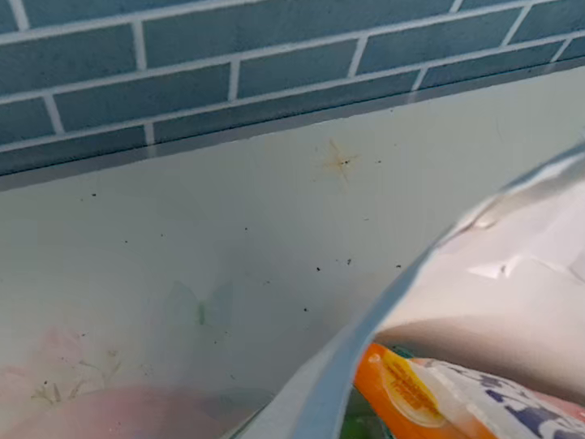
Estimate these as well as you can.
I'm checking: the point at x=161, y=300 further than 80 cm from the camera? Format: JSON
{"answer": false}
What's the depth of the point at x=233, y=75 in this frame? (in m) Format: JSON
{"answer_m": 0.414}
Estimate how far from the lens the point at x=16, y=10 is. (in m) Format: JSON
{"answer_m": 0.315}
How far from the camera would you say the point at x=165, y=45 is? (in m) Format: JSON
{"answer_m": 0.372}
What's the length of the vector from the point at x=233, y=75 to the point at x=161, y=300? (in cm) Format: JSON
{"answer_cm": 15.7}
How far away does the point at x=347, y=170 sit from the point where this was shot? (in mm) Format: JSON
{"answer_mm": 429}
